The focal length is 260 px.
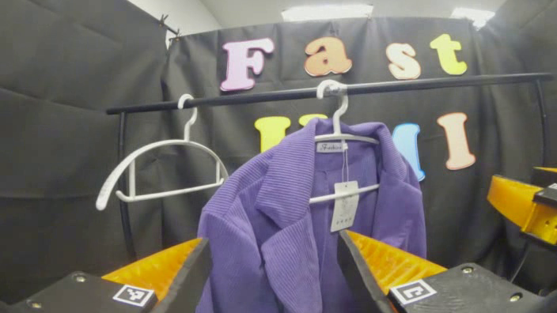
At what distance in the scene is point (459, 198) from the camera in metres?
0.989

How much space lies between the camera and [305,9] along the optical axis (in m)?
2.431

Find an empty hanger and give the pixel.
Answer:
(159, 169)

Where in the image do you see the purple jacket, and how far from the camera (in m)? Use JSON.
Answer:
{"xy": [274, 248], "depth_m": 0.281}

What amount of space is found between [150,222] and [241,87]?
0.859 metres

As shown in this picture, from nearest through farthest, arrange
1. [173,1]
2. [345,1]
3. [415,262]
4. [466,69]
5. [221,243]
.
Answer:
[415,262]
[221,243]
[466,69]
[173,1]
[345,1]

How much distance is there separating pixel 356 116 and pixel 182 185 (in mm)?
886

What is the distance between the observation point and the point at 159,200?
1.089 m

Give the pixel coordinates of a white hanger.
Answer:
[341, 137]

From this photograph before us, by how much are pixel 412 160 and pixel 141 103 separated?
4.314ft

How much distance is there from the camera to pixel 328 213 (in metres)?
0.391

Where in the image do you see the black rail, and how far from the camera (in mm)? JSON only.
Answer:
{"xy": [329, 92], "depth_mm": 379}

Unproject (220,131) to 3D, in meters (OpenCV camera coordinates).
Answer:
(-0.279, -0.131, 1.185)

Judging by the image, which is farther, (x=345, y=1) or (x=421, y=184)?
(x=345, y=1)

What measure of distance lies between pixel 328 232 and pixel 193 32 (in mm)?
2251

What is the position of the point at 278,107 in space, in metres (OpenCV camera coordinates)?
(-0.001, -0.261, 1.179)

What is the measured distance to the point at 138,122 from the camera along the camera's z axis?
103.7 centimetres

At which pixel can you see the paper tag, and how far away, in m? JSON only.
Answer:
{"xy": [345, 206], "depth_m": 0.399}

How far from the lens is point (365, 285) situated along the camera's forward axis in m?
0.095

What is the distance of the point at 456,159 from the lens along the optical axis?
1003 mm

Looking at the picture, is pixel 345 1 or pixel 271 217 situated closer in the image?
pixel 271 217

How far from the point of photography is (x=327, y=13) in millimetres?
2395
